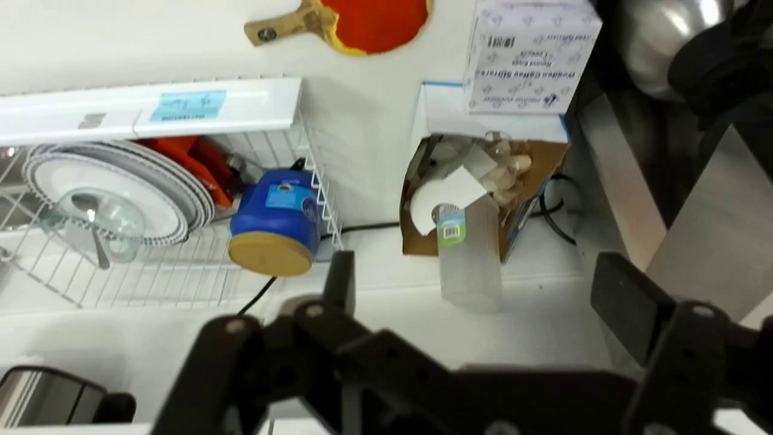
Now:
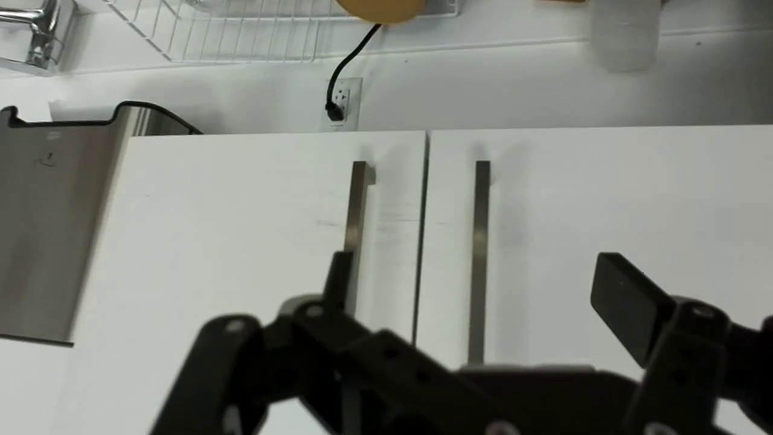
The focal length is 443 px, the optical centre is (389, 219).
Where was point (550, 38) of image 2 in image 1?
[424, 283]
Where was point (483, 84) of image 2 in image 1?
[369, 324]
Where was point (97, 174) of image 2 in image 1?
out of view
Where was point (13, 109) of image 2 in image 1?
out of view
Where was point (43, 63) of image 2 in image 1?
out of view
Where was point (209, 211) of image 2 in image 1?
out of view
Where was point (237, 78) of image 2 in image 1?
[146, 320]
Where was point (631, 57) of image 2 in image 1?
[486, 302]
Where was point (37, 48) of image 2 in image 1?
out of view
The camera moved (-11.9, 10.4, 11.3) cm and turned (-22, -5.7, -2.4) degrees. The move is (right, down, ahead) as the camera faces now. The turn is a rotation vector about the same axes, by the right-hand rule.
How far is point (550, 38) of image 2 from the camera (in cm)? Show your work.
Same point in image 1: (424, 283)
Lens distortion: small
Corrected for the turn = (424, 283) rotated by (22, 5.7, 2.4) degrees = (471, 112)
Parallax in x = 471 - 550 = -79 px
Pixels from centre = 471 - 389 = 82 px
Depth = (focal length * move right - pixels from centre * move ahead) / parallax = (443 * (-11.9) - 82 * 11.3) / (-79) = (-5271.7 - 926.6) / (-79) = -6198.3 / (-79) = 78.5 cm
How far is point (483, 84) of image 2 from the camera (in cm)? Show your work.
Same point in image 1: (369, 324)
Lens distortion: small
Corrected for the turn = (369, 324) rotated by (22, 5.7, 2.4) degrees = (413, 151)
Parallax in x = 413 - 483 = -70 px
Pixels from centre = 413 - 389 = 24 px
Depth = (focal length * move right - pixels from centre * move ahead) / parallax = (443 * (-11.9) - 24 * 11.3) / (-70) = (-5271.7 - 271.2) / (-70) = -5542.9 / (-70) = 79.2 cm
